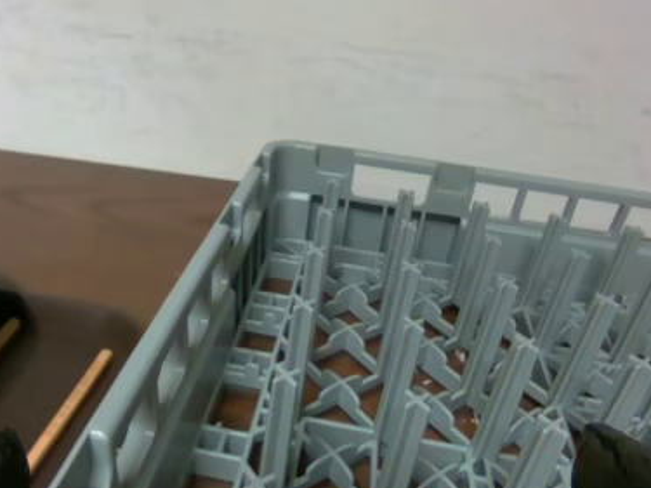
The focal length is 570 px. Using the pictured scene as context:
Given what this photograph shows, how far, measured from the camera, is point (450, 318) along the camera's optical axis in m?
0.433

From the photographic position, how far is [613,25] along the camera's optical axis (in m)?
0.524

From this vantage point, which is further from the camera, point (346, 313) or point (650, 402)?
point (346, 313)

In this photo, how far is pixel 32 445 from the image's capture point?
27.5 centimetres

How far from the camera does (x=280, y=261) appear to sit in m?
0.452

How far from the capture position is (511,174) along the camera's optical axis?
17.58 inches

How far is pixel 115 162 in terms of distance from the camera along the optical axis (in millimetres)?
611

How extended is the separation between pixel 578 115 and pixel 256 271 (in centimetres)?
35.9

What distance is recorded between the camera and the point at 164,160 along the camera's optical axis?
0.606 metres

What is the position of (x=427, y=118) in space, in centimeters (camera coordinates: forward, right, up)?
(56.9, 10.0, 12.3)

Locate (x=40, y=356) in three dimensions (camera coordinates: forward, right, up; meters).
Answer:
(0.332, -0.175, -0.069)

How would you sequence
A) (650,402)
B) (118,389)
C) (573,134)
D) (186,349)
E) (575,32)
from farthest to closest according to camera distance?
1. (573,134)
2. (575,32)
3. (650,402)
4. (186,349)
5. (118,389)

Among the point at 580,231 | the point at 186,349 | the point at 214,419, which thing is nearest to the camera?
the point at 186,349

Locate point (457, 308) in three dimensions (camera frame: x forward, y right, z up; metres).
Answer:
(0.447, 0.102, -0.051)

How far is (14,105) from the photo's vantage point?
58.8cm

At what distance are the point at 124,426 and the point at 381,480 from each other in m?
0.117

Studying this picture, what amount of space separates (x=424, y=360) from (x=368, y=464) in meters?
0.098

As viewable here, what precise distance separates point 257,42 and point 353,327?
0.311 metres

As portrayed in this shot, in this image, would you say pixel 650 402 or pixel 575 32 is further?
pixel 575 32

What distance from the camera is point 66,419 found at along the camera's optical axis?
0.948 feet

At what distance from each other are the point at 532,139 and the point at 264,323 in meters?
0.351

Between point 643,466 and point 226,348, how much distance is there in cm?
27.4

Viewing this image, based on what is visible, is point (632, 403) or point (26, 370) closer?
point (632, 403)
